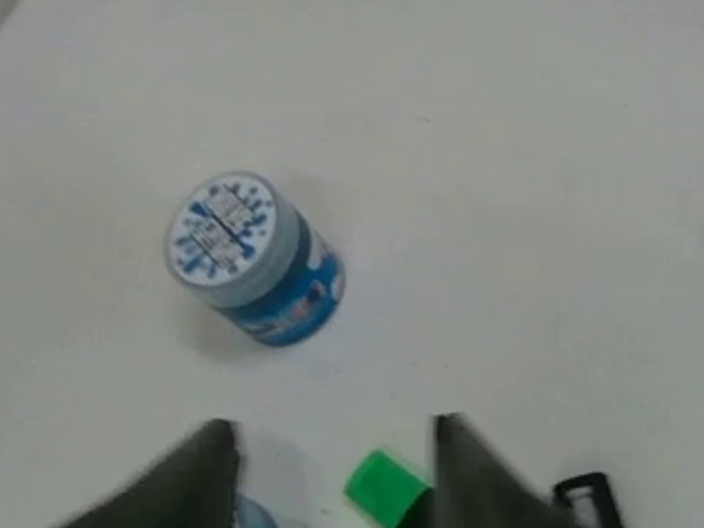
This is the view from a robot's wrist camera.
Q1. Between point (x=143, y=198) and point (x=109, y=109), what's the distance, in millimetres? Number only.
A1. 88

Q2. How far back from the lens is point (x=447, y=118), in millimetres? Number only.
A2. 474

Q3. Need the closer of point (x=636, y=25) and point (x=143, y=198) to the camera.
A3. point (x=636, y=25)

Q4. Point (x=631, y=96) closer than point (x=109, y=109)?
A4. yes

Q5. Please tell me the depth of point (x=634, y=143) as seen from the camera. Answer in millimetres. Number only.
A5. 421

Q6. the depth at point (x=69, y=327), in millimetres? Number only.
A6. 519

